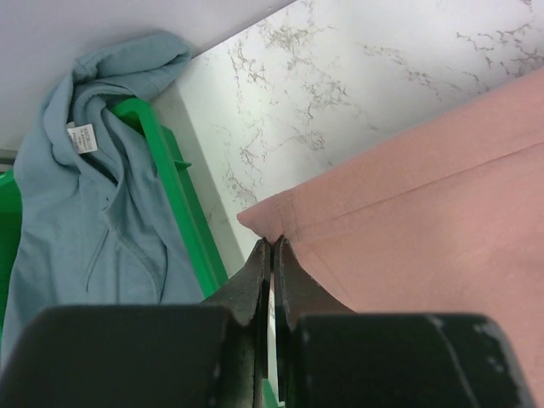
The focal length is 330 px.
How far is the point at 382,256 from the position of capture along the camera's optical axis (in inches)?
9.59

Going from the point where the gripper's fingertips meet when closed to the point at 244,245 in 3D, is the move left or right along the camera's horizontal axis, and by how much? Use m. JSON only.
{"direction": "left", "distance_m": 0.030}

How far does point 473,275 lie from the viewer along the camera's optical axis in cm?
25.0

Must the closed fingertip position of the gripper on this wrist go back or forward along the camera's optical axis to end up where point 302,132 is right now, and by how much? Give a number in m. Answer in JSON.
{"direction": "forward", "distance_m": 0.164}

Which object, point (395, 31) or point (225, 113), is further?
point (225, 113)

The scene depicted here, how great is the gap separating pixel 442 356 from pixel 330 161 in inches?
11.15

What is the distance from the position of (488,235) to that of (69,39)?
0.36 m

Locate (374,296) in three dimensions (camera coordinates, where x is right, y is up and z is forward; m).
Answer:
(0.075, -0.070, 0.255)

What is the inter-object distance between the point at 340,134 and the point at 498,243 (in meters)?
0.15

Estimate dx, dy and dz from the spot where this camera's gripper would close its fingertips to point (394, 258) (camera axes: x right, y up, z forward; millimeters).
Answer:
(89, -21, 96)

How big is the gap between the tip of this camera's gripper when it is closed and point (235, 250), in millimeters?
187

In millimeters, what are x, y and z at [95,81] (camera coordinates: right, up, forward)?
(-155, 106, 282)

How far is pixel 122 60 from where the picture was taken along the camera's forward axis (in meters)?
0.28

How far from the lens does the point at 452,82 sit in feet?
0.92

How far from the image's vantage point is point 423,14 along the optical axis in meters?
0.29

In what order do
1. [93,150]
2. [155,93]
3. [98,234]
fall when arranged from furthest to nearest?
[98,234] → [155,93] → [93,150]

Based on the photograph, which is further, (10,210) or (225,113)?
(10,210)

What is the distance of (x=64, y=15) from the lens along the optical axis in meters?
0.24

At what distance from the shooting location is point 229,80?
1.088ft

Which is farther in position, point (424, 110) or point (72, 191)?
point (72, 191)

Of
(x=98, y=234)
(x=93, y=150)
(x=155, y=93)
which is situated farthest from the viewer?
(x=98, y=234)

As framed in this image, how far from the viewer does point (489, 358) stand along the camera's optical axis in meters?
0.03

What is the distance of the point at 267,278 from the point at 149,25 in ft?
0.90

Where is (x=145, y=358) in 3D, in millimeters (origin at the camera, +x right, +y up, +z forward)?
(-12, -14, 31)

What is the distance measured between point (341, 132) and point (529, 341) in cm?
22.3

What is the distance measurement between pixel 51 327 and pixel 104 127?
0.930 feet

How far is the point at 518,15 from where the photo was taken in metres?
0.27
